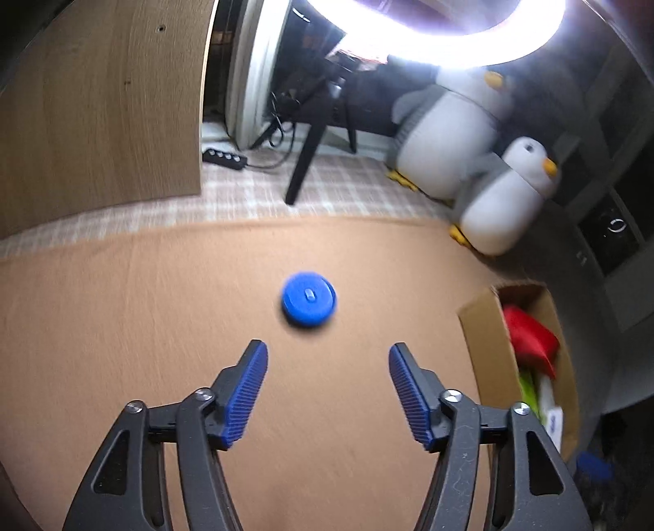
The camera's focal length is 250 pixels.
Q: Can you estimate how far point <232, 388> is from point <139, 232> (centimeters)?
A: 24.2 centimeters
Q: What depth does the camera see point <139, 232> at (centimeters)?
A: 21.8 centimeters
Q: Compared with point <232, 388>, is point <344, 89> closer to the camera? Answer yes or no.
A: no
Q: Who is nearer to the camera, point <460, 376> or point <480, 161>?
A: point <460, 376>
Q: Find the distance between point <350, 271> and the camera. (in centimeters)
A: 26.9 centimeters
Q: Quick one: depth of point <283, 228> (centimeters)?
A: 27.3 centimeters
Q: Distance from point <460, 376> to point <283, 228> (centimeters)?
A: 26.1 centimeters
